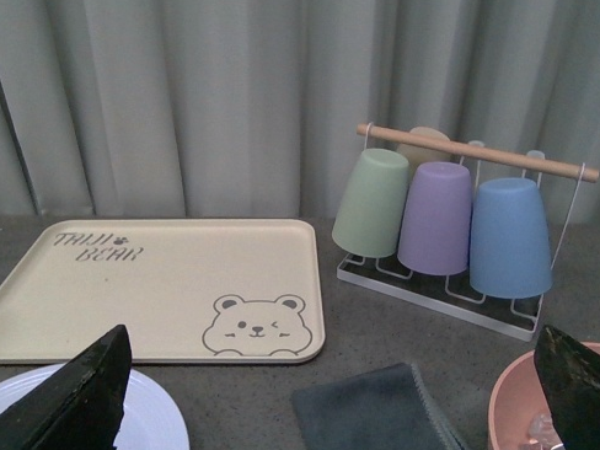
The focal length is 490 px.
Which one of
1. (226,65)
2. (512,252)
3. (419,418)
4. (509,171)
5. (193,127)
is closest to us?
(419,418)

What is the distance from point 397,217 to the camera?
55.4cm

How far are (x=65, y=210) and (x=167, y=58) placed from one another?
11.68 inches

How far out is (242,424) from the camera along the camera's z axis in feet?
1.42

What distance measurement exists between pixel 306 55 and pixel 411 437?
1.620 feet

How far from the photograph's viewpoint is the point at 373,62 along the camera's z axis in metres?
0.66

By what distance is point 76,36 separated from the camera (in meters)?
0.64

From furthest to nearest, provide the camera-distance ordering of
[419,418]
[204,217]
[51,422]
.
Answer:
[204,217] > [419,418] > [51,422]

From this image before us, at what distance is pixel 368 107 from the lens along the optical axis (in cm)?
68.5

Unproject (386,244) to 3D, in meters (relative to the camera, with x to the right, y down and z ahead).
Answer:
(0.099, 0.022, 0.568)

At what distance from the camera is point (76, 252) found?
2.211 feet

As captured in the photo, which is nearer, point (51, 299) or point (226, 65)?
point (51, 299)

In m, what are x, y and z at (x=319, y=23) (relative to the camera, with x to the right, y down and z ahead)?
(0.025, -0.267, 0.651)

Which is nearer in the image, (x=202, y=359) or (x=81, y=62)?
(x=202, y=359)

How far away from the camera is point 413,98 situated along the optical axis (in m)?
0.71

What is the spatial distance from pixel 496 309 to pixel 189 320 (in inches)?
13.77

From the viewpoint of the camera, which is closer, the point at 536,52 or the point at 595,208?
the point at 536,52

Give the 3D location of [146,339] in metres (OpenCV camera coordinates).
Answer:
(-0.166, 0.125, 0.524)

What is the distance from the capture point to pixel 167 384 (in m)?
0.47

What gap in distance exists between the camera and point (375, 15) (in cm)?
62.7

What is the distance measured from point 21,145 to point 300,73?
0.41m

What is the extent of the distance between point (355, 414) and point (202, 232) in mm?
383

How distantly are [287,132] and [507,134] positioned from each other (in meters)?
0.32
